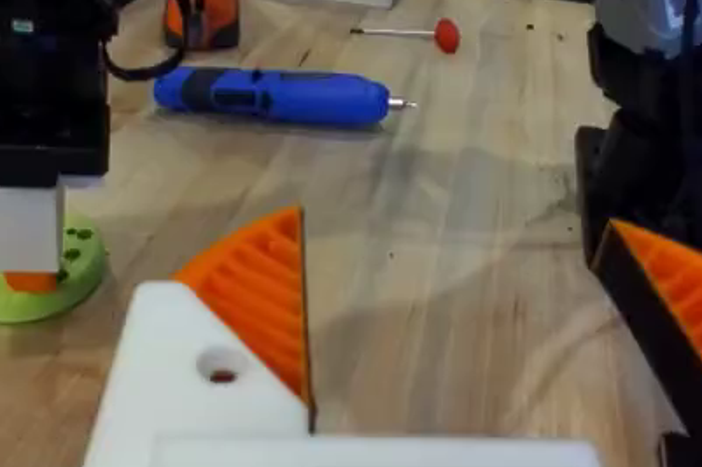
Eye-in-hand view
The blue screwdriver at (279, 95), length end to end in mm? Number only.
236
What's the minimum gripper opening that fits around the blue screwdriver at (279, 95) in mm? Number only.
42
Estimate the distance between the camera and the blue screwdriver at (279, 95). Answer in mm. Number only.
540
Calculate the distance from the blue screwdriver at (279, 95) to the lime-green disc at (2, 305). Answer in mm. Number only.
281
